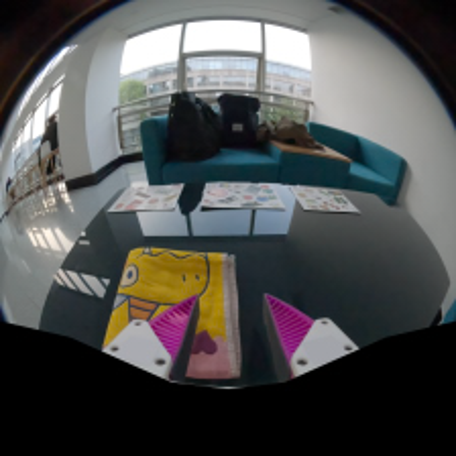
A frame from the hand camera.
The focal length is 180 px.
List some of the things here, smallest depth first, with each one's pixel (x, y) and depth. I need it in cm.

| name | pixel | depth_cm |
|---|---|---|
| yellow folded towel | [153, 279] | 21.6 |
| white sticker sheet | [141, 198] | 47.1 |
| white sticker sheet | [249, 196] | 47.6 |
| white sticker sheet | [310, 198] | 48.0 |
| black backpack | [192, 127] | 74.0 |
| wooden side table | [300, 165] | 81.8 |
| brown bag | [288, 131] | 82.8 |
| black backpack | [239, 112] | 105.1 |
| teal sofa | [373, 167] | 105.7 |

